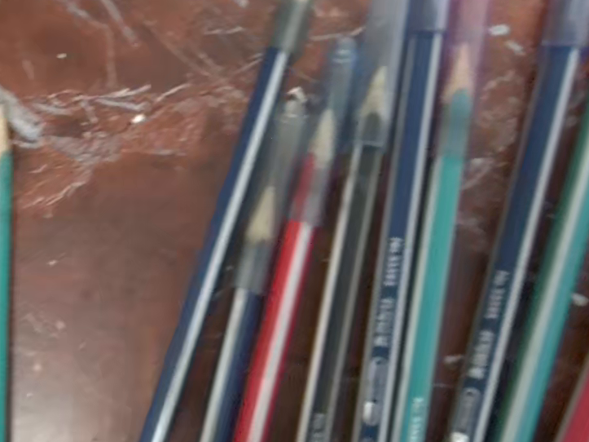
Input: Camera distance of the spot at pixel x=127, y=121? Use cm.
Output: 14.6
Input: What is the distance between the spot at pixel x=71, y=75 and the spot at pixel x=127, y=121, measured point to point? Use cm.
Output: 2.1
Input: Say the depth of the spot at pixel x=441, y=165. Use cm.
Output: 15.2
Input: How much distance separates the camera from the spot at pixel x=454, y=215? Use cm.
Output: 15.2
Input: Along the viewing direction, how far away is the spot at pixel x=71, y=75? Use cm.
Output: 14.4
Input: what depth is the spot at pixel x=421, y=431 at
Use cm.
Output: 14.5
Input: what is distance between the spot at pixel x=421, y=431 and the spot at pixel x=454, y=215
Use cm.
Output: 4.9
